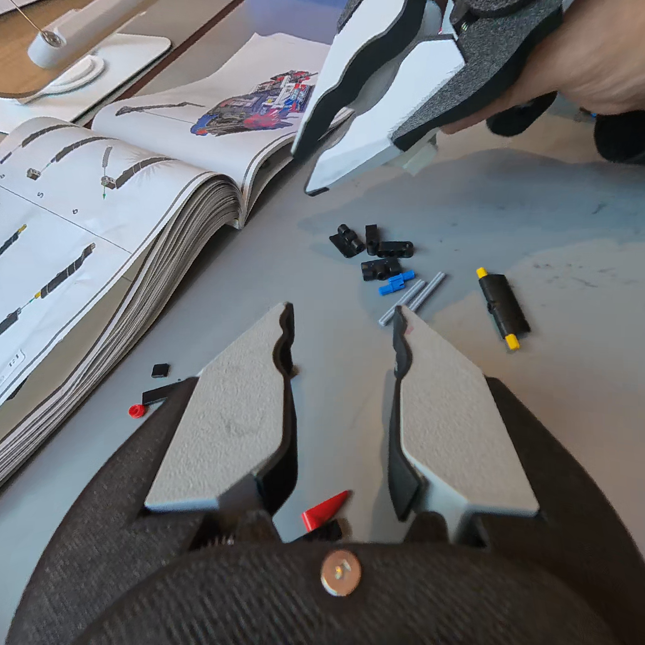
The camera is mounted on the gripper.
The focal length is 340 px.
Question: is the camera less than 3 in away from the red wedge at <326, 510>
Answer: No.

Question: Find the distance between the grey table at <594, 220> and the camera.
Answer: 8 in.

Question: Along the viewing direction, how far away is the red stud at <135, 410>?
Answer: 8 in.

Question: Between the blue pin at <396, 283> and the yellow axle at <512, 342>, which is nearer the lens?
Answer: The yellow axle.

